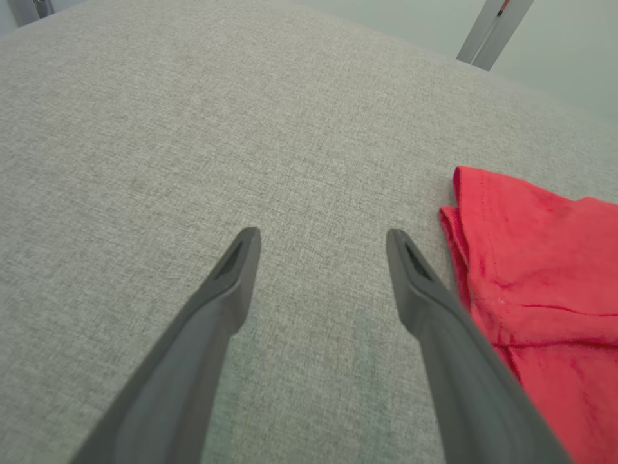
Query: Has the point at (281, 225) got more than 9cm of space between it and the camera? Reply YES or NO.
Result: YES.
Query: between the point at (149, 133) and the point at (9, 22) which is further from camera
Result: The point at (9, 22) lies farther out.
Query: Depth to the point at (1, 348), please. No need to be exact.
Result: Depth: 11cm.
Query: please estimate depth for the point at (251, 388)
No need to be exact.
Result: It's about 12cm away.
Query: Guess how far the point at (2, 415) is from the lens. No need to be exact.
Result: About 10cm.
